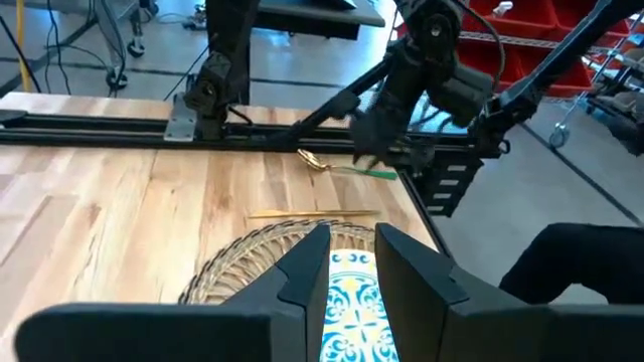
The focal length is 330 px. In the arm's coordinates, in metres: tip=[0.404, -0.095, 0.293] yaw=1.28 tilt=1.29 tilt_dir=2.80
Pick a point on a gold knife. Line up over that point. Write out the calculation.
Gold knife: at (313, 213)
Where the gripper would land: below the picture
Error right in the picture ≈ 0.013 m
Error up in the picture ≈ 0.324 m
Picture right, in the arm's axes = (cos(yaw), sin(yaw)) = (cos(1.28), sin(1.28)) = (0.287, 0.958)
Picture up, in the arm's axes = (-sin(yaw), cos(yaw)) = (-0.958, 0.287)
Move = error right × picture right + error up × picture up = 0.013 × (0.287, 0.958) + 0.324 × (-0.958, 0.287) = (-0.307, 0.105) m
Target = tip + move = (0.404, -0.095) + (-0.307, 0.105) = (0.097, 0.010) m
Length of the move = √((-0.307)² + 0.105²) = 0.324 m
Lined up to begin with (within 0.02 m)? 0.324 ≥ 0.02, so no
